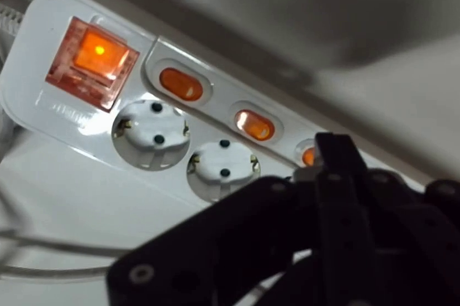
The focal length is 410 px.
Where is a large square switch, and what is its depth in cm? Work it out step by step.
Position in the image: (91, 64)
Edges: (75, 96), (108, 32)
Size in the image = sqrt((108 - 75)**2 + (96 - 32)**2) = 72 px
True size ~ 3.6 cm
Depth = focal length * true size / size in the image = 410 * 3.6 / 72 = 20.5 cm
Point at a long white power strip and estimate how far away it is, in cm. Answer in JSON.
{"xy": [222, 94], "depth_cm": 20.4}
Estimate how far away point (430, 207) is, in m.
0.104
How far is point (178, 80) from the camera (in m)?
0.200
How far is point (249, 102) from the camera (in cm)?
20.6
